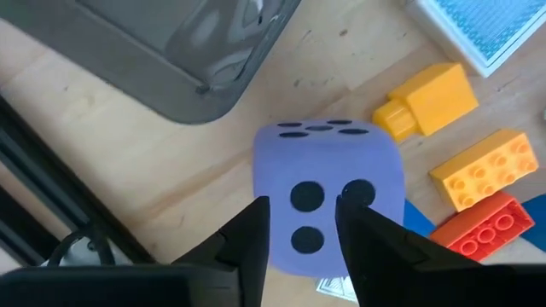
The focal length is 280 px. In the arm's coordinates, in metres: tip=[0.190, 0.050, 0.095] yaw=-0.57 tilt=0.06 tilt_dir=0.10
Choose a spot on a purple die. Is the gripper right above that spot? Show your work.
Purple die: pixel (328, 192)
Going straight down, the gripper lands at: (294, 183)
Error right in the image ≈ 0.016 m
Error up in the image ≈ -0.005 m
Image right, in the arm's axes = (cos(yaw), sin(yaw)) = (cos(-0.57), sin(-0.57)) = (0.842, -0.540)
Image up, in the arm's axes = (-sin(yaw), cos(yaw)) = (0.540, 0.842)
Move = error right × image right + error up × image up = 0.016 × (0.842, -0.540) + (-0.005) × (0.540, 0.842) = (0.011, -0.013) m
New position = tip + move = (0.190, 0.050) + (0.011, -0.013) = (0.201, 0.037) m
Distance to move = √(0.011² + (-0.013)²) = 0.017 m
Lined up (within 0.02 m)? 0.017 < 0.02, so yes
